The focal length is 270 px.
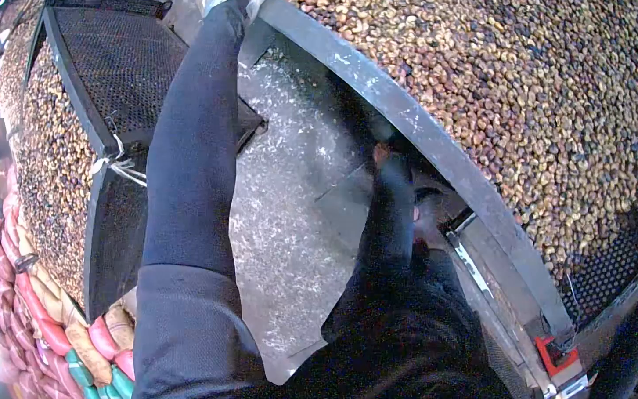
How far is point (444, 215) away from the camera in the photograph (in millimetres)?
1215

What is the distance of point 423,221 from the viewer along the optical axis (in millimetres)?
1207

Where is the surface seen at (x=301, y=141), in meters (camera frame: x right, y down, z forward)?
(-0.088, -0.290, 1.332)

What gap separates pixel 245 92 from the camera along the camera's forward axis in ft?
4.306

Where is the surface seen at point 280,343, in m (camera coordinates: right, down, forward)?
(-0.295, 1.104, 1.840)

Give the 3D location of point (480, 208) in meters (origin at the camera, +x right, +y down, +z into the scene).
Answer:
(0.206, 0.011, 0.300)

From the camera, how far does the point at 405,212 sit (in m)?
0.736

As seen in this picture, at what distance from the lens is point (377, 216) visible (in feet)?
2.170

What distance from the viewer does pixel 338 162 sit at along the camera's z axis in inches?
51.68

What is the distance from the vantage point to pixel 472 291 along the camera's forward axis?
47.80 inches

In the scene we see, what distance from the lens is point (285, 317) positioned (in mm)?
1743

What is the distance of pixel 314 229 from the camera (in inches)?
57.82
